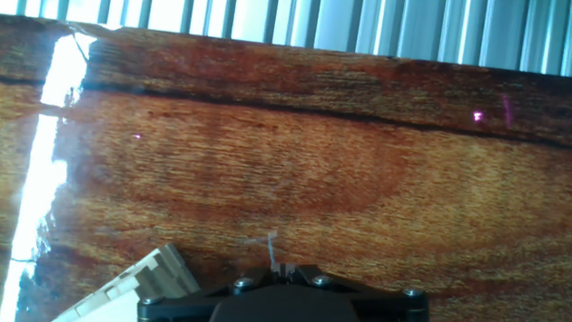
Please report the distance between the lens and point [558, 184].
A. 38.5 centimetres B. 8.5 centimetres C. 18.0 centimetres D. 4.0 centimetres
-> A. 38.5 centimetres
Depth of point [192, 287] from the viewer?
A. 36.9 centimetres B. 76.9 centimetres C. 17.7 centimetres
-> A. 36.9 centimetres
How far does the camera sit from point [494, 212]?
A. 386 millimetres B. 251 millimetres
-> A. 386 millimetres
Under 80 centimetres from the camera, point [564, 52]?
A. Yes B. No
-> A. Yes
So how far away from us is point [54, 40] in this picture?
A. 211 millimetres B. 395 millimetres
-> B. 395 millimetres
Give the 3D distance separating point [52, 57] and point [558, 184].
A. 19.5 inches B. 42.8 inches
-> A. 19.5 inches
